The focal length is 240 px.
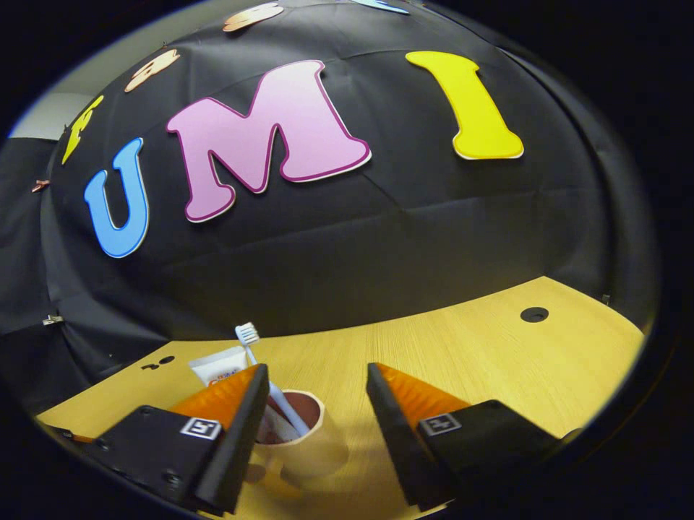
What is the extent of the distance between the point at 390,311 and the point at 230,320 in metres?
0.36

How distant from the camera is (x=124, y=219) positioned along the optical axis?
351 millimetres

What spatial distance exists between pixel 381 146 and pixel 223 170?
27.6 cm

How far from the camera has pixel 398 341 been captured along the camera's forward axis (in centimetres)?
35.5

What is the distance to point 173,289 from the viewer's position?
43.9 centimetres

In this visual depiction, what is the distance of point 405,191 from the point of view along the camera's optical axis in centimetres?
35.6

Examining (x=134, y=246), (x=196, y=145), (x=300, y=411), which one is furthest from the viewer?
(x=134, y=246)

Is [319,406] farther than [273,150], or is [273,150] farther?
[273,150]

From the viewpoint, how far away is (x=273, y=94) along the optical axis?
297 millimetres

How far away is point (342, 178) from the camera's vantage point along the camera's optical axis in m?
0.35

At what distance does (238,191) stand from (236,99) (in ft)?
0.72

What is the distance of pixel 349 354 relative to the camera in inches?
13.97

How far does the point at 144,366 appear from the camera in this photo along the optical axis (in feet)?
1.27

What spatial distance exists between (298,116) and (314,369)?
477 millimetres

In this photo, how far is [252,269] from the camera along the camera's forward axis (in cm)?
41.1

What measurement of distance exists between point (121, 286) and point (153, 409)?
27.04 inches

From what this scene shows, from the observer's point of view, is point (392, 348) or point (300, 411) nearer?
point (300, 411)

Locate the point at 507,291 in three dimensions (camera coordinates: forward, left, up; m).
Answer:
(0.389, -0.336, -0.068)

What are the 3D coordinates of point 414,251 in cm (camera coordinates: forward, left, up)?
(39.0, -11.8, 1.7)

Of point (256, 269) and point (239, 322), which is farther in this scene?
point (239, 322)

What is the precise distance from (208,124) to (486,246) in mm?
584

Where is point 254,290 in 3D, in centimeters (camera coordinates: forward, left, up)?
(43.1, 18.4, -7.0)

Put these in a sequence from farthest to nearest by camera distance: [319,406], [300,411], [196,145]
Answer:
[196,145] > [300,411] > [319,406]
